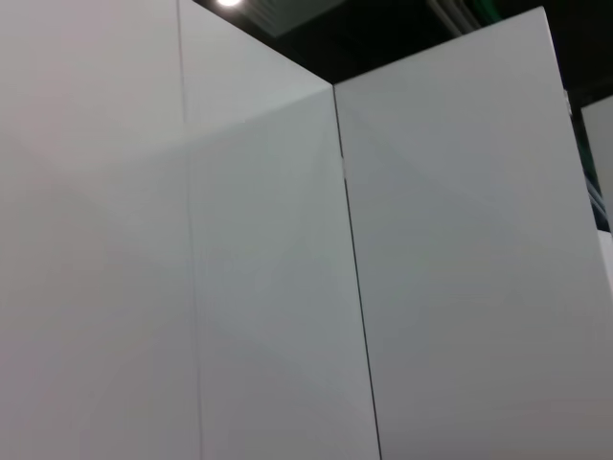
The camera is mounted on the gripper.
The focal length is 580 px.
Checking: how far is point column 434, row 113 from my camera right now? 1033 millimetres
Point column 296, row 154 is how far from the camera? 970 millimetres
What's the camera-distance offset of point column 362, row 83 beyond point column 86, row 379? 555 millimetres
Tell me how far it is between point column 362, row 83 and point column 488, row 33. 235 millimetres
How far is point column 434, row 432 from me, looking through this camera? 916 millimetres
